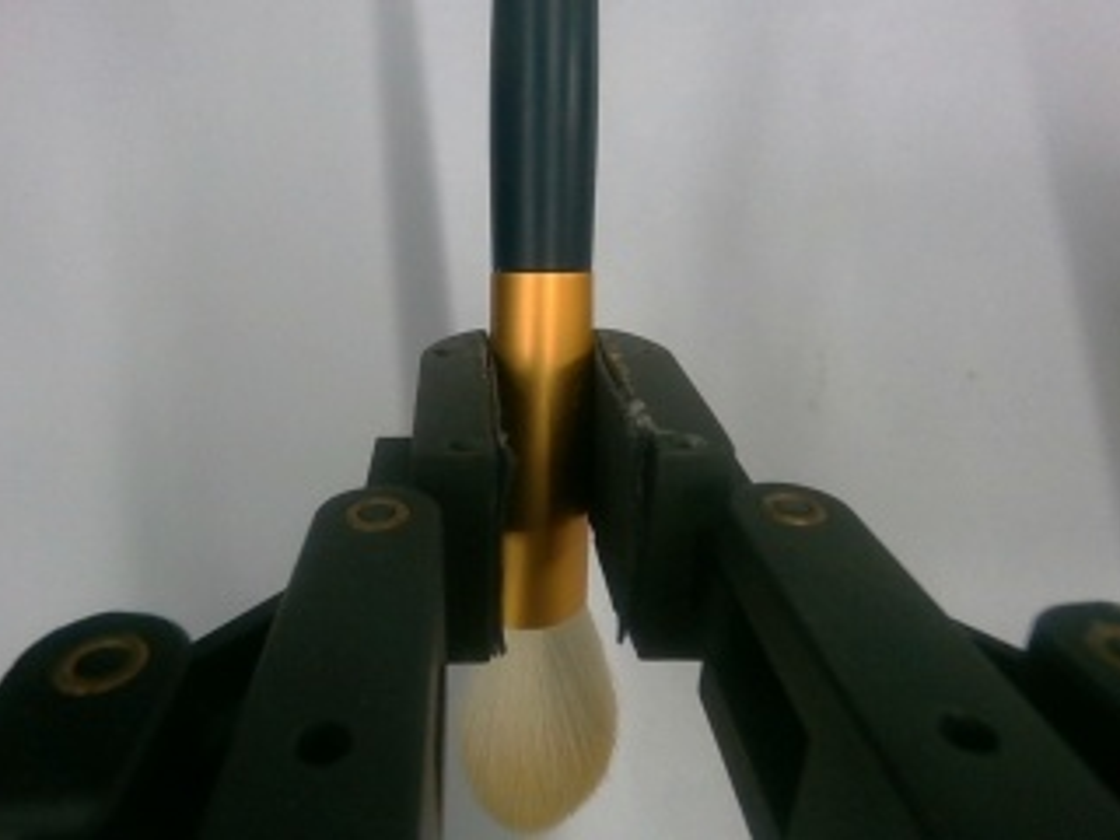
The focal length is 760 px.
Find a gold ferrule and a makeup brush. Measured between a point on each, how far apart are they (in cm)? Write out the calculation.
Gold ferrule: pixel (540, 299), depth ≈ 8.5 cm
Makeup brush: pixel (540, 701), depth ≈ 9.6 cm
Offset in the image plane ≈ 4.9 cm
Depth offset = 9.6 − 8.5 = 1.1 cm
Distance = √(offset in the image plane² + depth offset²) = √(4.9² + 1.1²) = 5.0 cm
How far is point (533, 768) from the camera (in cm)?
9.8
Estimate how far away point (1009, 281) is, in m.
0.168
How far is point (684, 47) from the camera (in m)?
0.178
